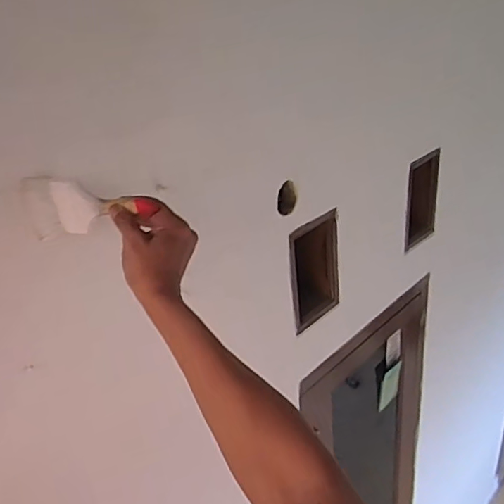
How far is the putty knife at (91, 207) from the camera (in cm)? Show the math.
Opposite edges: (49, 186), (158, 211)
Real size across the view ≈ 12.9 cm
Size in the image = √((158 − 49)² + (211 − 186)²) = 112 px
Focal length ≈ 510 px
Distance from the camera = focal length × real size / size in the image = 510 × 12.9 / 112 = 58.7 cm
